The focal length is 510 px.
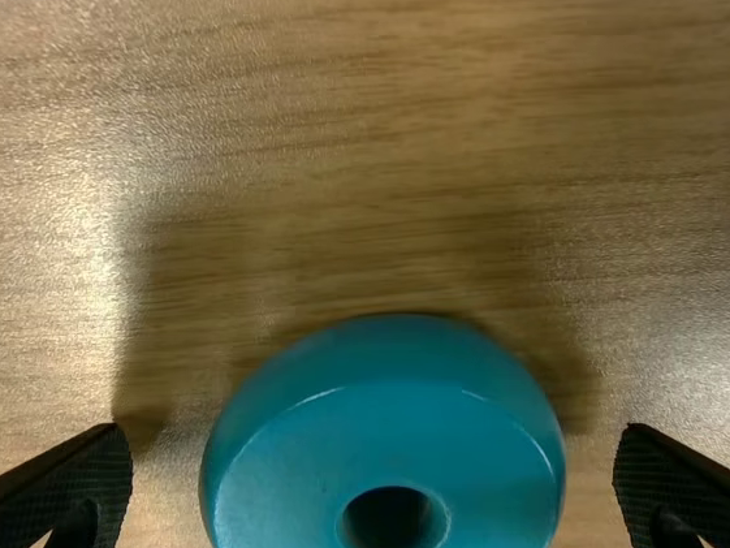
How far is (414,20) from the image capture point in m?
0.069

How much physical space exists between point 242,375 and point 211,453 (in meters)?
0.015

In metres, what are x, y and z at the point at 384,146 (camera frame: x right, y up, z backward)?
(0.003, 0.019, -0.076)

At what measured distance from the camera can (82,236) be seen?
0.081m

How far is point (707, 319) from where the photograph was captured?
0.294ft

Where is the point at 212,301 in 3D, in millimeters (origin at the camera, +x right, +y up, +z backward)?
(-26, -5, -86)

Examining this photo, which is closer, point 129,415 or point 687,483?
point 687,483

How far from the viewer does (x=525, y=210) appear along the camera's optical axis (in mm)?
81

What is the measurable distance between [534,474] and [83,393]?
8.0 cm

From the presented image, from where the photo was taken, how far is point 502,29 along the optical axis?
70 millimetres

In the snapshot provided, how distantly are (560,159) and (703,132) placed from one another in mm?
22

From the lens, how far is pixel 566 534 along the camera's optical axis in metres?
0.111

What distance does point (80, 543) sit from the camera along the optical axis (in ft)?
0.273

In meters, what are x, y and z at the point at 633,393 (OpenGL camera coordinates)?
(0.051, -0.023, -0.096)

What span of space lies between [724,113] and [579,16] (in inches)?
1.10

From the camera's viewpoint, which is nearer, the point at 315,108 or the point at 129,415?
the point at 315,108

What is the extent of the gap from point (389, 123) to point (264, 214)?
0.024m

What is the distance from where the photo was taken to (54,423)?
9.5 cm

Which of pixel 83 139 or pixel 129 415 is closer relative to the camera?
pixel 83 139

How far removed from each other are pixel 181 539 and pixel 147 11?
4.00 inches

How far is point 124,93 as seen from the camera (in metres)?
0.072
